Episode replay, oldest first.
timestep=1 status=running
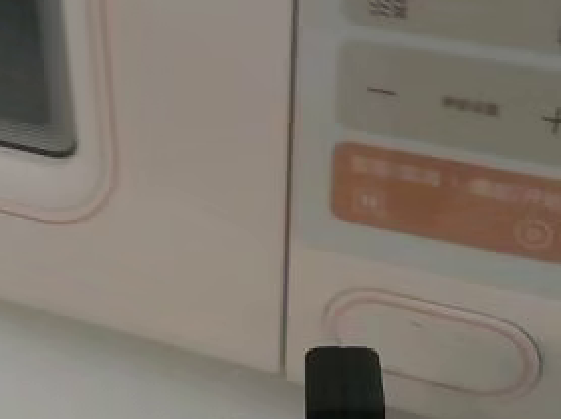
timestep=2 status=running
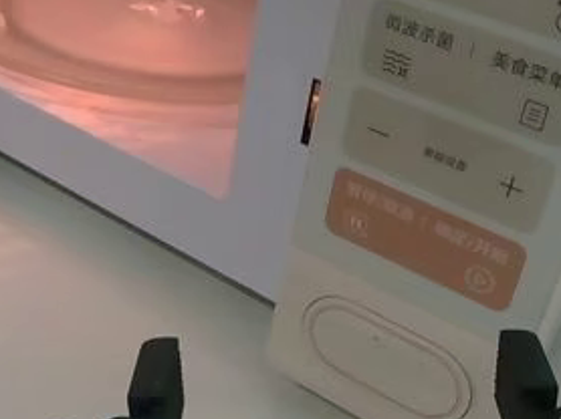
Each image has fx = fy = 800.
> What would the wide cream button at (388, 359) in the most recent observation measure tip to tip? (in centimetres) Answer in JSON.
{"value_cm": 5.8}
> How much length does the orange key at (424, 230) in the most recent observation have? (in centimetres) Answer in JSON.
{"value_cm": 5.9}
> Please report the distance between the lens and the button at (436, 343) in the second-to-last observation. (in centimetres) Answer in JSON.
{"value_cm": 21.0}
